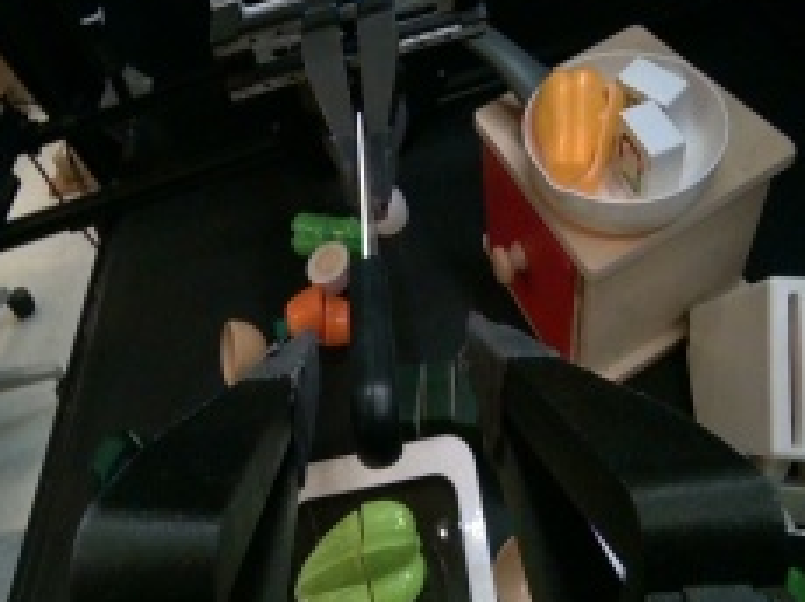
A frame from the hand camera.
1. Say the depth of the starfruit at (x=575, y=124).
31.0 cm
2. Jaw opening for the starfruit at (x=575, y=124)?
4.6 cm
